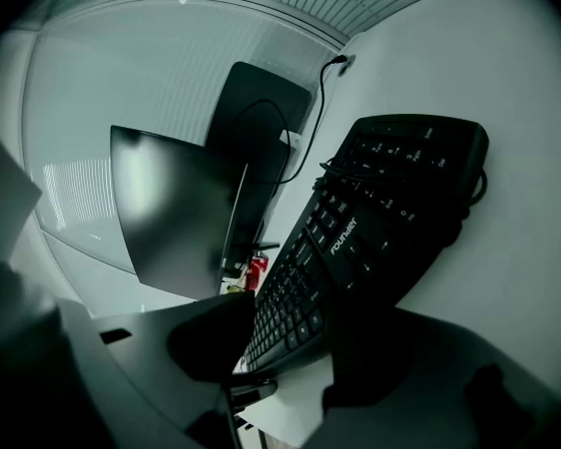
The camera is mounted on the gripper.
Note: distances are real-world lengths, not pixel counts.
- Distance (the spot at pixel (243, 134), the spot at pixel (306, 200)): 10.7 inches
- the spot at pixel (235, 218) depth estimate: 13.9 inches
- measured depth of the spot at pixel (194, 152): 10.2 inches
